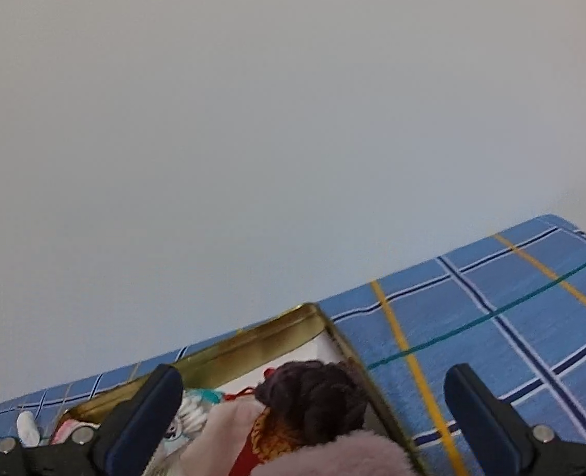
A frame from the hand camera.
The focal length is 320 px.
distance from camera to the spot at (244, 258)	33.4 centimetres
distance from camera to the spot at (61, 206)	30.5 centimetres
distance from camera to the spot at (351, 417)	12.2 centimetres
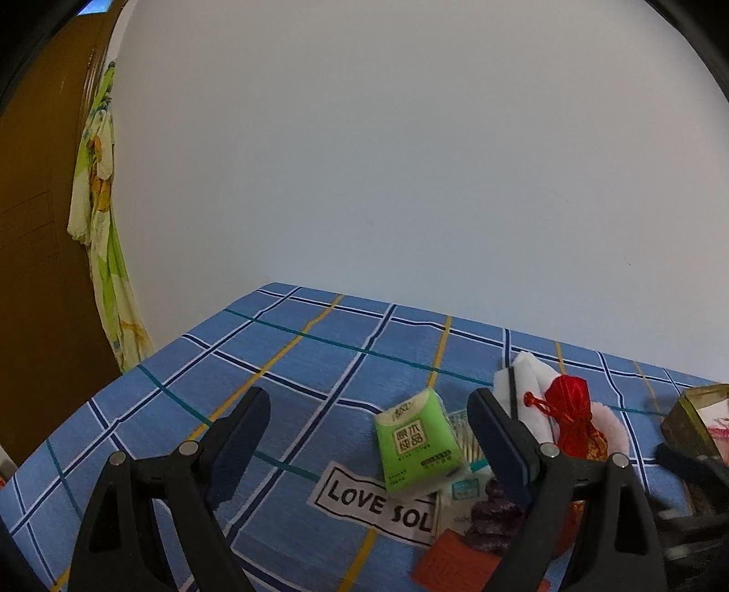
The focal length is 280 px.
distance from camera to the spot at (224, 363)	26.9 centimetres
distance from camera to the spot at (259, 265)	47.0 centimetres
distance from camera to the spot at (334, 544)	12.3 centimetres
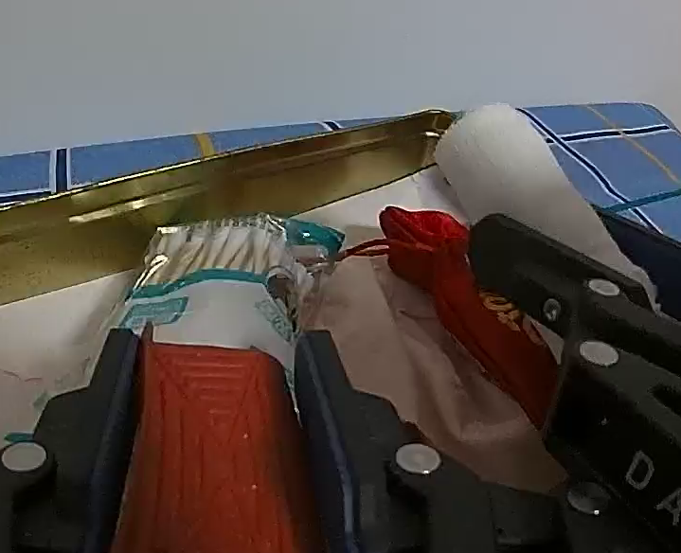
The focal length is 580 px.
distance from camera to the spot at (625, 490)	8.0 centimetres
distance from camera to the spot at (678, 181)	38.1 centimetres
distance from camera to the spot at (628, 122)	44.8 centimetres
